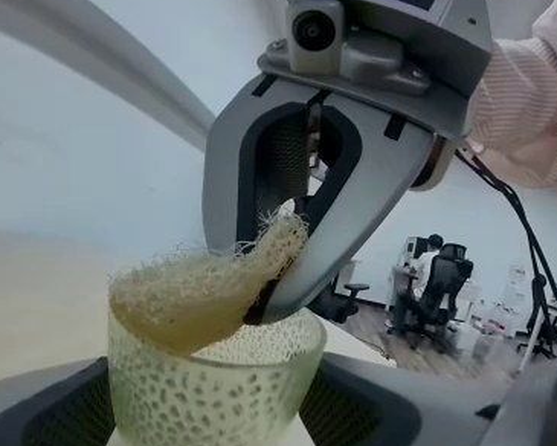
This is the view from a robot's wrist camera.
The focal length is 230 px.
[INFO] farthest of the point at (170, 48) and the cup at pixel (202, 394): the point at (170, 48)
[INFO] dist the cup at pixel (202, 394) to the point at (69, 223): 820 mm
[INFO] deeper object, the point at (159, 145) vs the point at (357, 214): the point at (159, 145)
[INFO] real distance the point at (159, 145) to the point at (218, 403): 1123 mm
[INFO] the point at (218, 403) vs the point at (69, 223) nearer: the point at (218, 403)
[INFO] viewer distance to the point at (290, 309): 81 mm
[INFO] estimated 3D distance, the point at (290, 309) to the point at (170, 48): 1055 mm
